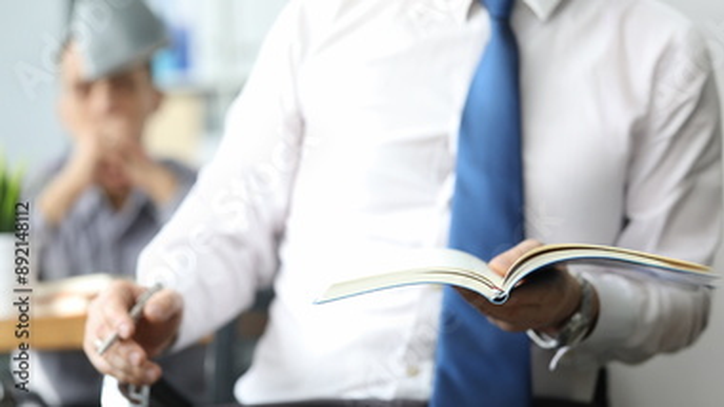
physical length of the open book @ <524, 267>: 1.0 ft.
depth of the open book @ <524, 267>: 4.2 ft.
